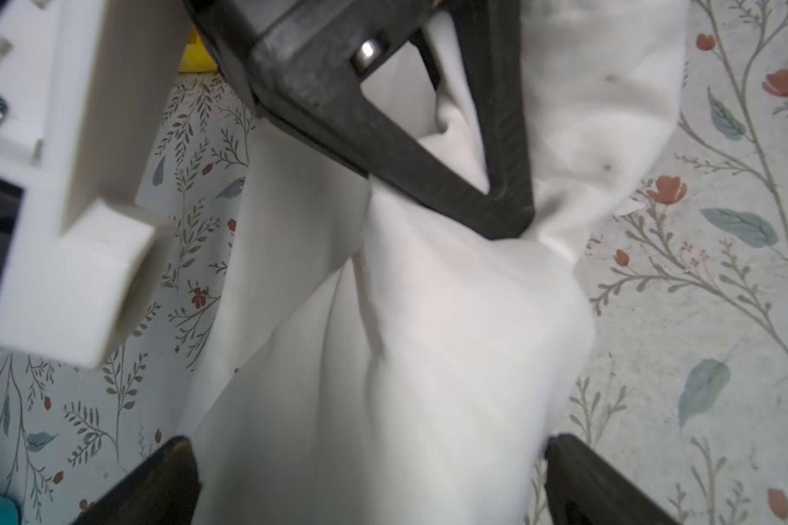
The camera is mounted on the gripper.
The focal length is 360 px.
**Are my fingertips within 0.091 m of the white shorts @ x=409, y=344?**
Yes.

